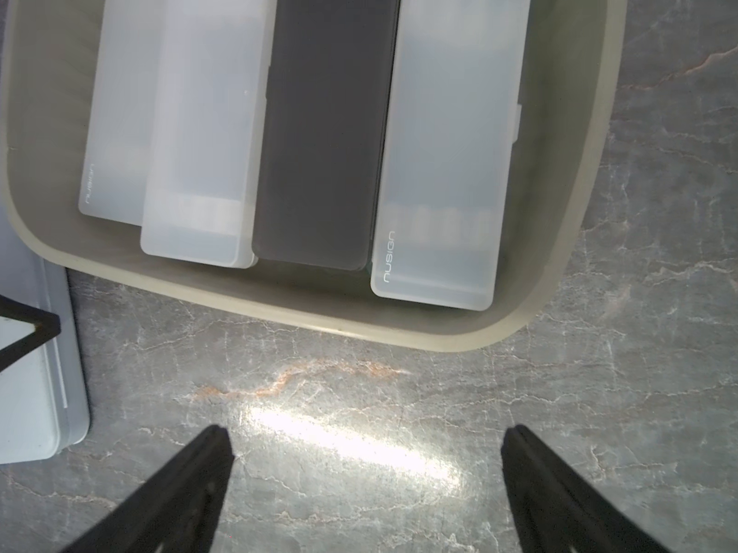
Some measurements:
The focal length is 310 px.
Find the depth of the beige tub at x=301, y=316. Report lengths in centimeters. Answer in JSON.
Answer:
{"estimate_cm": 16.7}
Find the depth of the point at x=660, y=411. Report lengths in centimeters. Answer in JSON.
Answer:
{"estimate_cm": 20.6}
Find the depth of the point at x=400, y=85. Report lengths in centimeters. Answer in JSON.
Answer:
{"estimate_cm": 16.7}
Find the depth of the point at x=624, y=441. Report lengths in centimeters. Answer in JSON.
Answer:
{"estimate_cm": 20.9}
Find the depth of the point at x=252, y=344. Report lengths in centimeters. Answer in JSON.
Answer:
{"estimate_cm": 23.7}
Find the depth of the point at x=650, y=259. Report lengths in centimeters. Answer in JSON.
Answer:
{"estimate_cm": 20.4}
